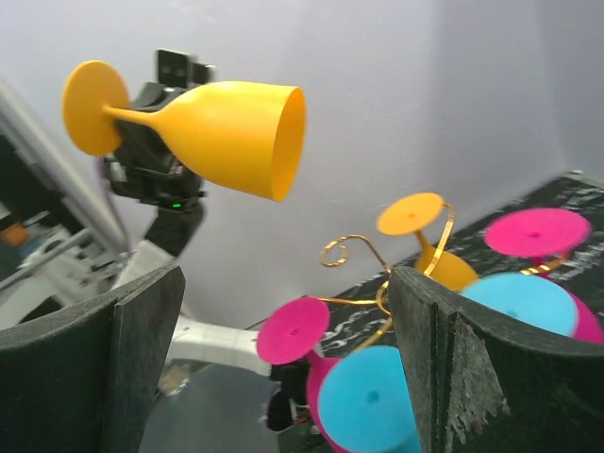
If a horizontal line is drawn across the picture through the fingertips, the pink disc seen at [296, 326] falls below it.
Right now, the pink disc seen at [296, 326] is 0.205m from the gripper tips.
